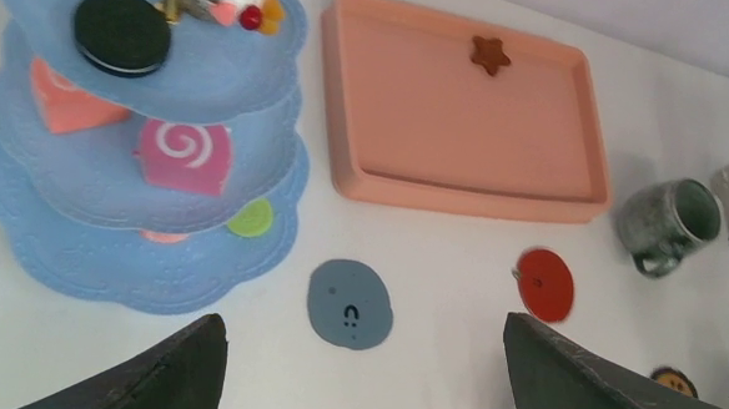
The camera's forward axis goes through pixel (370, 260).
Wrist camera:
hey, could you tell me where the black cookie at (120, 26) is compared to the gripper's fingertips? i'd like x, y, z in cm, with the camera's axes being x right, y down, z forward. (-12.2, -13.3, 11.2)
